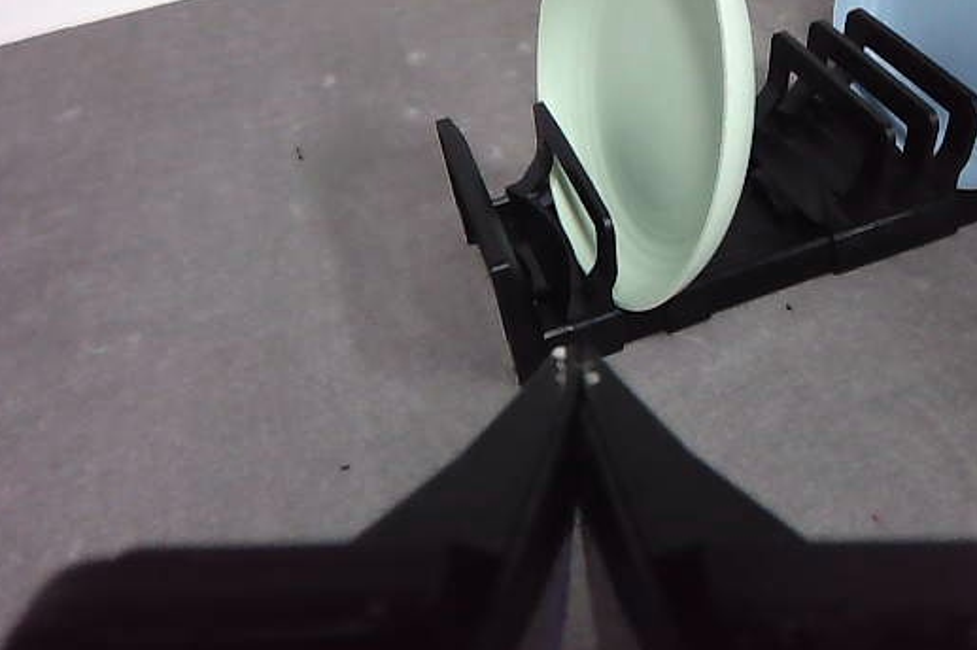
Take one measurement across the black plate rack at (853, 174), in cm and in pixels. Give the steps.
Physical size ≈ 13.3 cm
Edge pixels: (780, 35), (848, 269)
Size in pixels = √((848 - 780)² + (269 - 35)²) = 244 px
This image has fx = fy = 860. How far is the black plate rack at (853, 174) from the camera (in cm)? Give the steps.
Distance = focal length × physical size / size in pixels = 860 × 13.3 / 244 = 46.9 cm
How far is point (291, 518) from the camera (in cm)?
36.9
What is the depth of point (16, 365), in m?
0.45
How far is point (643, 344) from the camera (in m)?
0.42
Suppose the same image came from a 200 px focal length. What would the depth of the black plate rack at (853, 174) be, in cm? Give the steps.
Distance = focal length × physical size / size in pixels = 200 × 13.3 / 244 = 10.9 cm
